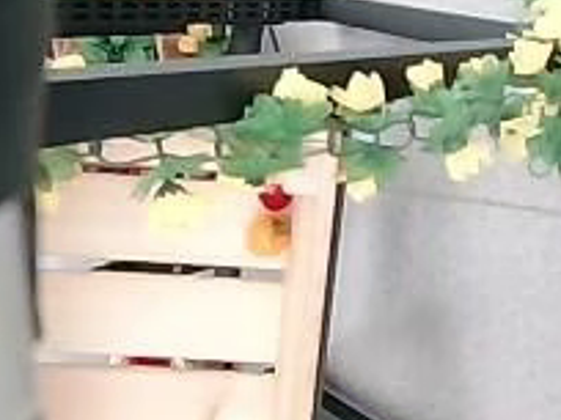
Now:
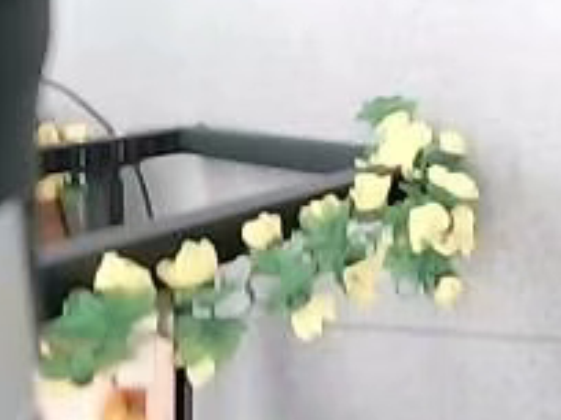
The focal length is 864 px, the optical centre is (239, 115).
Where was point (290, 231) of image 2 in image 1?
[451, 80]
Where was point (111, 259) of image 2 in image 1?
[291, 73]
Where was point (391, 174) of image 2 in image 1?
[552, 43]
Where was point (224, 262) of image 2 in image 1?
[389, 97]
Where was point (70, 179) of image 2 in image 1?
[214, 32]
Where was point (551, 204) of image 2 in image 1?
out of view
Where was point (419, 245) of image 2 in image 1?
out of view
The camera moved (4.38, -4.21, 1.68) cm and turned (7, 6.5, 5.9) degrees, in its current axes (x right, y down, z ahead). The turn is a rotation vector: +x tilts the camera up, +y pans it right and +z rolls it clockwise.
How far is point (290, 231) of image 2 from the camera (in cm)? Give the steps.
Same point in image 1: (451, 80)
Lens distortion: small
With the camera's turn undone = (451, 80) rotated by (-7, -6.5, -5.9) degrees = (350, 169)
Parallax in y = 169 − 231 = -62 px
Pixels from centre = 169 − 115 = 54 px
Depth = (focal length × move down − pixels from centre × move ahead) ÷ parallax = (864 × (-4.21) − 54 × 1.68) ÷ (-62) = (-3637.44 − 90.72) ÷ (-62) = -3728.16 ÷ (-62) = 60.1 cm
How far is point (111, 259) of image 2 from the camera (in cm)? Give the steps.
Same point in image 1: (291, 73)
Lens distortion: small
With the camera's turn undone = (291, 73) rotated by (-7, -6.5, -5.9) degrees = (194, 179)
Parallax in x = 194 − 111 = 83 px
Pixels from centre = 194 − 239 = -45 px
Depth = (focal length × move right − pixels from centre × move ahead) ÷ parallax = (864 × 4.38 − (-45) × 1.68) ÷ 83 = (3784.32 − (-75.6)) ÷ 83 = 3859.92 ÷ 83 = 46.5 cm
